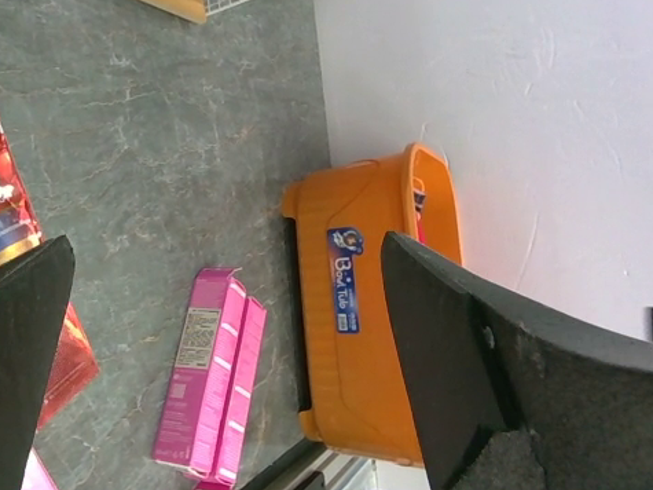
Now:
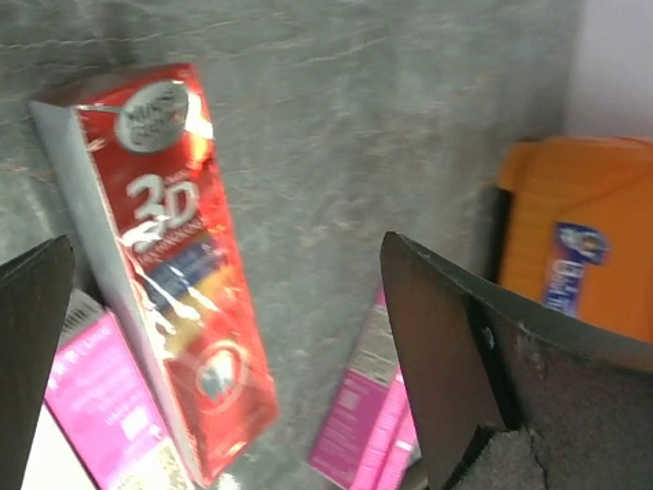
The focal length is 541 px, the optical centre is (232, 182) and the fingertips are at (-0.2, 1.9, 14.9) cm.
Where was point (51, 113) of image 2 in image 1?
out of view
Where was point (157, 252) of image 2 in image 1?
out of view
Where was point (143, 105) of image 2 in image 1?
out of view
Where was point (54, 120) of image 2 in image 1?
out of view
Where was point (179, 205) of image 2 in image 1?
out of view
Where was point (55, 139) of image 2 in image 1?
out of view
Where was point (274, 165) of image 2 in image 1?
[72, 182]
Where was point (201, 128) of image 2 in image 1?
out of view
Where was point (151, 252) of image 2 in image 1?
out of view
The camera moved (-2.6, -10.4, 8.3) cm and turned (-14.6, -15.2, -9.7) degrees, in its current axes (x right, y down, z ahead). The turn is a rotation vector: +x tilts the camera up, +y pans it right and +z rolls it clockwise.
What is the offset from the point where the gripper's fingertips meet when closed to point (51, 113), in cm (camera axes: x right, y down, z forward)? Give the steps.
In image 1: out of view, so can't triangulate
Depth by eye: about 20.1 cm
Right of the camera = (x - centre x) * depth / focal length = (51 - 232) * 20.1 / 541 = -6.7 cm
Down from the camera = (y - centre y) * depth / focal length = (113 - 182) * 20.1 / 541 = -2.6 cm
From the fingertips = (right, down, depth) - fingertips = (-6.7, -2.6, 20.1) - (-0.2, 1.9, 14.9) = (-6.5, -4.5, 5.2) cm
Between the fingers? no
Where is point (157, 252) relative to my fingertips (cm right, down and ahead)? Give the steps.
In image 1: out of view, so can't triangulate
Depth by eye: about 22.2 cm
Right of the camera = (x - centre x) * depth / focal length = (157 - 232) * 22.2 / 541 = -3.1 cm
Down from the camera = (y - centre y) * depth / focal length = (252 - 182) * 22.2 / 541 = 2.9 cm
From the fingertips = (right, down, depth) - fingertips = (-3.1, 2.9, 22.2) - (-0.2, 1.9, 14.9) = (-2.9, 1.0, 7.3) cm
Between the fingers? no
